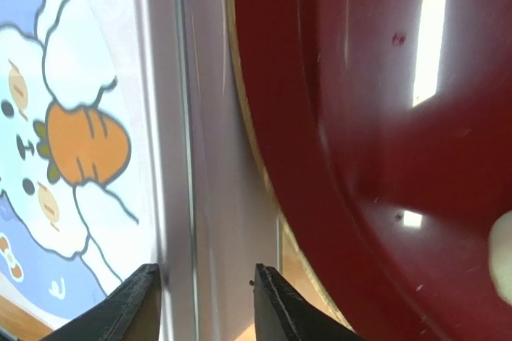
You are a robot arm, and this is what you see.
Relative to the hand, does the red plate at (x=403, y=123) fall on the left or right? Aligning the TCP with the red plate at (x=403, y=123) requires a shift to the right.
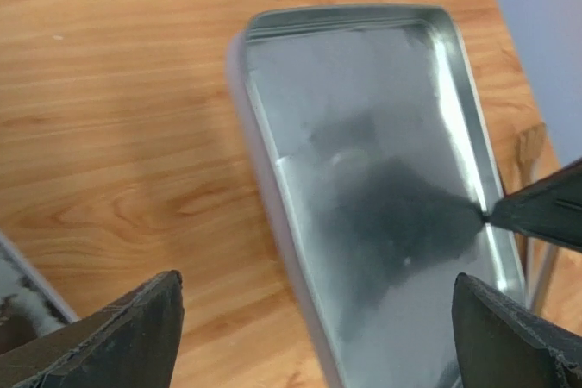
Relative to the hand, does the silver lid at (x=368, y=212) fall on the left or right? Aligning the TCP with the silver lid at (x=368, y=212) requires a shift to the right.
